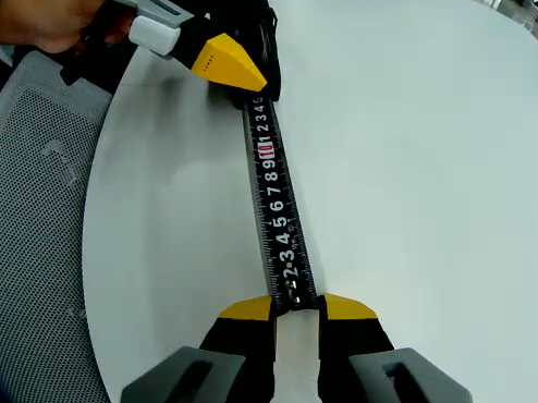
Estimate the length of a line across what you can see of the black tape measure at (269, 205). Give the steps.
Physical span ≈ 2.1 cm
Edges: (256, 208), (294, 200)
Apparent span = sqrt((294 - 256)^2 + (208 - 200)^2) = 39 px
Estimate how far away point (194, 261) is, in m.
0.13
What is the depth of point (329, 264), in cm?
13.0
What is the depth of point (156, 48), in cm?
11.2
